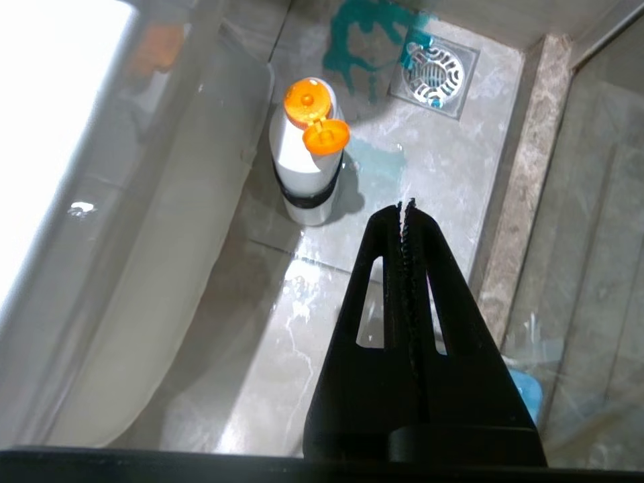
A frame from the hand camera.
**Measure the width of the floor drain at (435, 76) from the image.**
~10.2cm.

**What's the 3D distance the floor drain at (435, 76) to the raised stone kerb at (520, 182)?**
~18.8cm.

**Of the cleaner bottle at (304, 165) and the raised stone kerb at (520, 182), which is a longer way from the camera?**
The raised stone kerb.

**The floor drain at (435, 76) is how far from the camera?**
~58.7cm.

